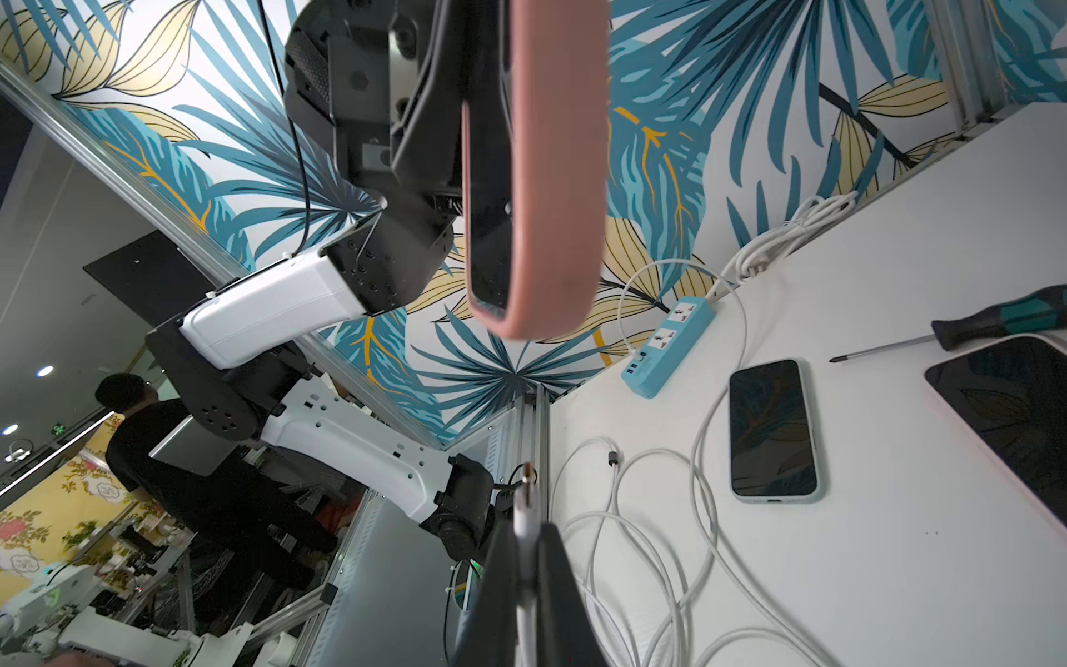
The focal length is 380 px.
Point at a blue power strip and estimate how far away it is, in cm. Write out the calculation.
Position in the image: (646, 373)
Edge pixels: (633, 390), (702, 298)
Size in pixels = sqrt((702 - 633)^2 + (390 - 298)^2) = 115 px
Physical size: about 16.4 cm
Depth = focal length * physical size / size in pixels = 380 * 16.4 / 115 = 54.2 cm
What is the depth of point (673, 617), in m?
0.321
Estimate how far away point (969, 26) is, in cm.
44.5
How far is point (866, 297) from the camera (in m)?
0.409
